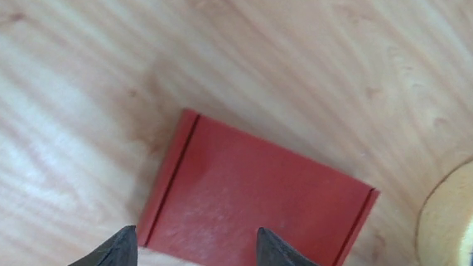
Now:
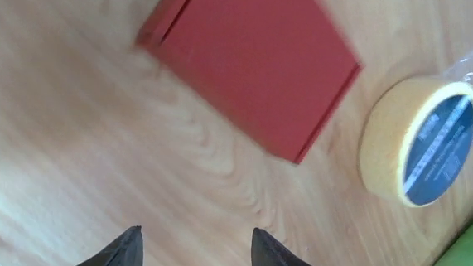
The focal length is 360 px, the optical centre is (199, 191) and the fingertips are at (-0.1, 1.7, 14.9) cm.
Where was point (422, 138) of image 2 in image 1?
out of view
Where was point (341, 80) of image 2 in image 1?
[360, 202]
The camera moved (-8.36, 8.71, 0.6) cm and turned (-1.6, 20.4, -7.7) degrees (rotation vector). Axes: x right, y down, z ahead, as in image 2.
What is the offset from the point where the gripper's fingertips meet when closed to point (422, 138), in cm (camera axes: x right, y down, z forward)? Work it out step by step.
Same point in image 1: out of view, so can't triangulate
Estimated depth ≈ 27.8 cm
Right of the camera ≈ 17.5 cm
Down from the camera ≈ -4.1 cm
Offset = (right, down, depth) - fingertips = (17.5, -4.1, 27.8) - (-0.1, 1.7, 14.9) = (17.6, -5.8, 12.9) cm
Between the fingers? no
